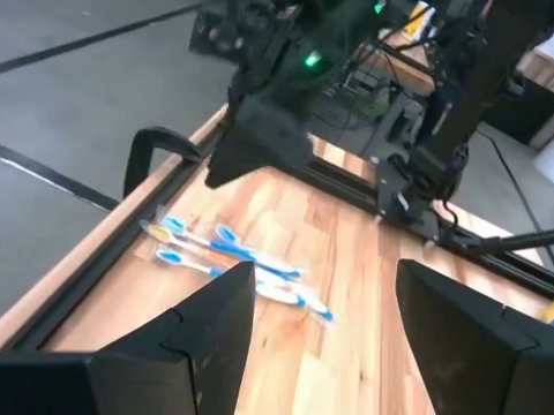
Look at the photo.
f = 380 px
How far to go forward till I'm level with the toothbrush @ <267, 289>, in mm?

301 millimeters

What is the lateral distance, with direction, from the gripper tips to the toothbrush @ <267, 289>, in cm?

Left: 5 centimeters

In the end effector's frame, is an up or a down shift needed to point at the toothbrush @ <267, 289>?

Down

